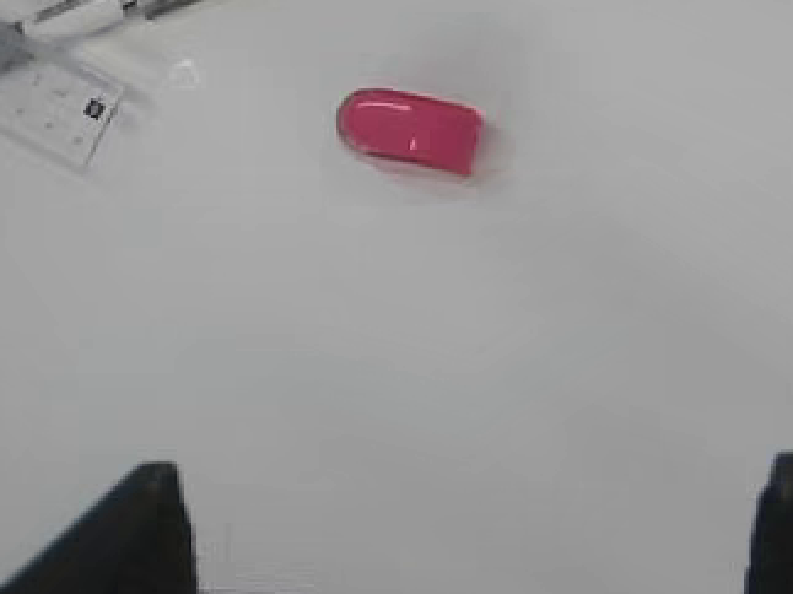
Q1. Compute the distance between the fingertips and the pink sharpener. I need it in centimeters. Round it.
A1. About 21 cm straight-line.

